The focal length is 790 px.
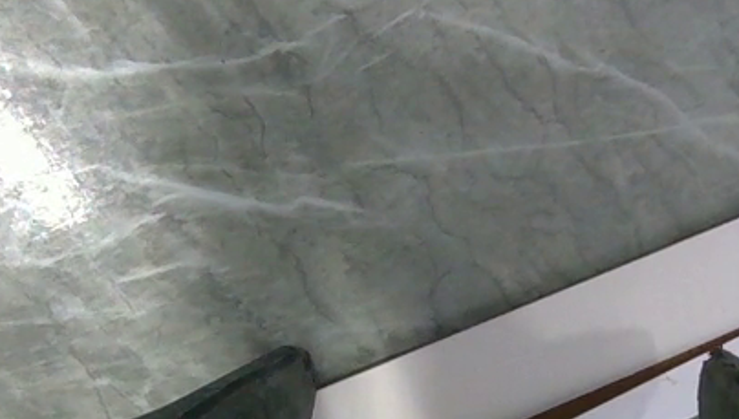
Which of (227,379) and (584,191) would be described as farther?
(584,191)

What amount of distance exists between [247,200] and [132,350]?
0.035m

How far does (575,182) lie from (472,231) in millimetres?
22

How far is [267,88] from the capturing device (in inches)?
5.50

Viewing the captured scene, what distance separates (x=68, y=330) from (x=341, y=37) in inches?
2.78

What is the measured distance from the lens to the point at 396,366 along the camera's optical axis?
15.7 cm

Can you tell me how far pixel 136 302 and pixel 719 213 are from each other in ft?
0.370

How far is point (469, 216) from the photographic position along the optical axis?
149 mm

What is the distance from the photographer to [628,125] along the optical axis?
14.5cm

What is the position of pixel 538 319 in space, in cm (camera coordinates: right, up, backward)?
(3.4, -2.2, -15.6)

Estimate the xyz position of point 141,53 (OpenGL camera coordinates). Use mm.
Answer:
(-35, 24, -137)

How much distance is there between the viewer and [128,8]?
0.135m

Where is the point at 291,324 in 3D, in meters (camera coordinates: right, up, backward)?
(-0.014, -0.022, -0.153)

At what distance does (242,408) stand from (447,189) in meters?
0.054

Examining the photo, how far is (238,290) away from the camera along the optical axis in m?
0.150

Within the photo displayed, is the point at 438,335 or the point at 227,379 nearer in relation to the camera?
the point at 227,379

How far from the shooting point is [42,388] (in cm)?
15.4

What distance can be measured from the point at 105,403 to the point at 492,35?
9.8cm

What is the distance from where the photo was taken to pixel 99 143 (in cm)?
14.1

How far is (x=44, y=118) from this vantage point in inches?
5.49
